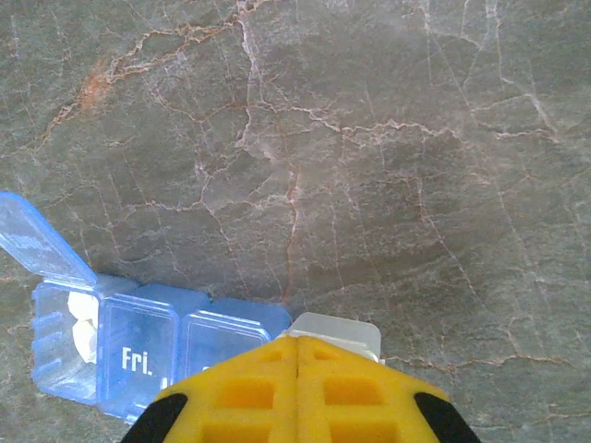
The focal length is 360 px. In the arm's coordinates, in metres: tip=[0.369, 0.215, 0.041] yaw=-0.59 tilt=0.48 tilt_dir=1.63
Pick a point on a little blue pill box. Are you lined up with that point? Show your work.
Little blue pill box: pixel (138, 346)
Going straight down, the gripper lands at: (315, 333)
Offset right in the picture ≈ -0.055 m
Offset up in the picture ≈ -0.006 m
Picture right, in the arm's axes = (cos(yaw), sin(yaw)) = (cos(-0.59), sin(-0.59)) = (0.831, -0.556)
Picture up, in the arm's axes = (-sin(yaw), cos(yaw)) = (0.556, 0.831)
Move = offset right × picture right + offset up × picture up = -0.055 × (0.831, -0.556) + (-0.006) × (0.556, 0.831) = (-0.049, 0.026) m
Goal = tip + move = (0.369, 0.215) + (-0.049, 0.026) = (0.320, 0.241) m
Distance to move = √((-0.049)² + 0.026²) = 0.055 m
Lined up (within 0.02 m)? 0.055 ≥ 0.02, so no
